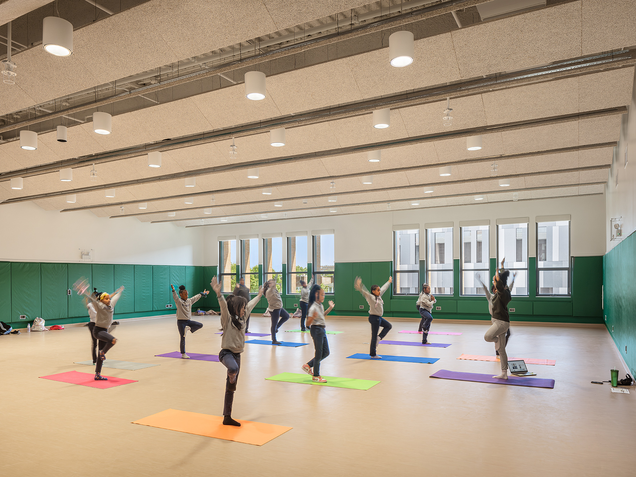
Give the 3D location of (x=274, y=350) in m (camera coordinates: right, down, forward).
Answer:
(-1.02, 2.57, 10.73)

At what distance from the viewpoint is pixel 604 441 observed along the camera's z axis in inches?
184

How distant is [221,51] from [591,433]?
7308mm

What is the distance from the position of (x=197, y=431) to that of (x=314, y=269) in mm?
15707

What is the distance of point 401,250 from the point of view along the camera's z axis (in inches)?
748

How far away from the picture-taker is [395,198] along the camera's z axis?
51.5 feet

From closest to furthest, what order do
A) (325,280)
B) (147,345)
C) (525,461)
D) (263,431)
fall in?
(525,461)
(263,431)
(147,345)
(325,280)

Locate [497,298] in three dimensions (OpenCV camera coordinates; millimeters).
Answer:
(2868, 962, 7534)

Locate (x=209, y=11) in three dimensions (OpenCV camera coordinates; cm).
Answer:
(-126, -265, 542)

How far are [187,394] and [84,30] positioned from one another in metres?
5.13

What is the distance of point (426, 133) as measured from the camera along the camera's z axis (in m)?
9.41

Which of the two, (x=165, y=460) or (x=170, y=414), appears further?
(x=170, y=414)

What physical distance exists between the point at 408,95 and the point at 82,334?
40.4 feet

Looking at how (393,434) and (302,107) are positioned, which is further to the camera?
(302,107)

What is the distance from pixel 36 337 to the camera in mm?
13829

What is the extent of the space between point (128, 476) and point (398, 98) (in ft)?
21.2

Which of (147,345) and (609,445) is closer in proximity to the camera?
(609,445)

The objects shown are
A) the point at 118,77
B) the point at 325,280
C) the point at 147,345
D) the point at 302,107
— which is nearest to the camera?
the point at 118,77

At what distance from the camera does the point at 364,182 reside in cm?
1250

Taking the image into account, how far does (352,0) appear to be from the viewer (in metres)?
5.07

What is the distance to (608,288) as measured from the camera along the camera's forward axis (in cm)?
1247

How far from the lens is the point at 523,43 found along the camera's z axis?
233 inches

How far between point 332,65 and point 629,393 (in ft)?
20.6
